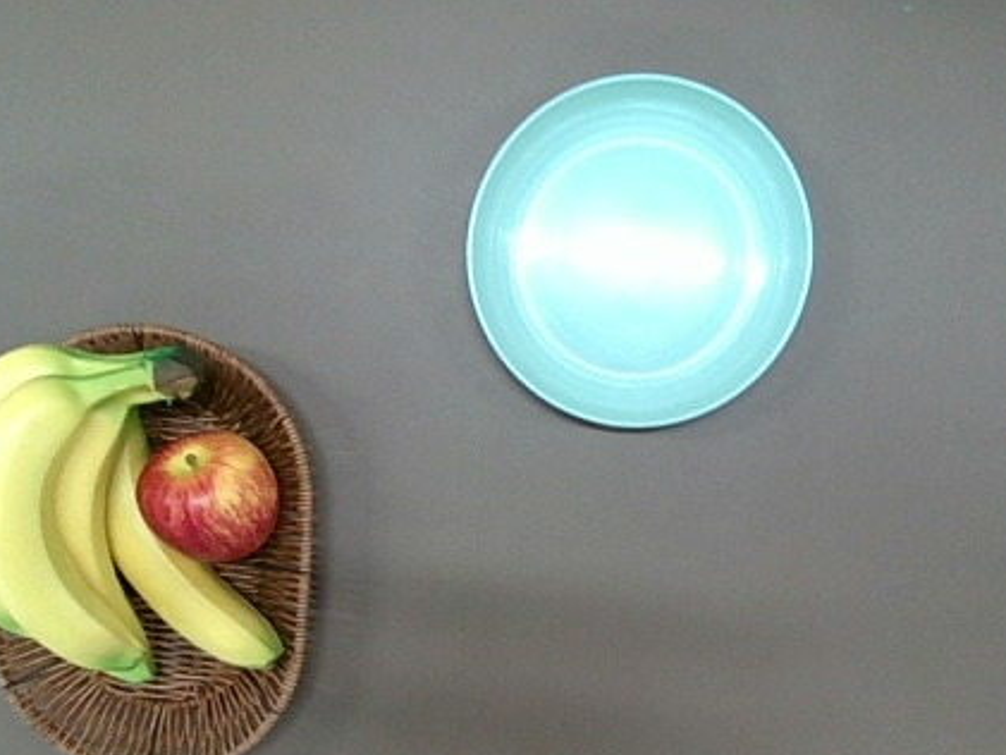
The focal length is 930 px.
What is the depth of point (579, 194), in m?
0.55
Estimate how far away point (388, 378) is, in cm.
57.0
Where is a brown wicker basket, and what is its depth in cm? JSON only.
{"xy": [256, 691], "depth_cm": 57.9}
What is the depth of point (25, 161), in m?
0.56
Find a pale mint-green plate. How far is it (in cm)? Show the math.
Pixel: (643, 247)
Endpoints: (640, 75), (640, 428)
Size in pixels = 428 - 75 = 353 px
Physical size ~ 19.9 cm
Depth = focal length * physical size / size in pixels = 930 * 19.9 / 353 = 52.4 cm
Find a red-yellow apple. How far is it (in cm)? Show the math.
Pixel: (209, 498)
Endpoints: (147, 519), (277, 476)
Size in pixels = sqrt((277 - 147)**2 + (519 - 476)**2) = 137 px
Physical size ~ 7.5 cm
Depth = focal length * physical size / size in pixels = 930 * 7.5 / 137 = 50.9 cm
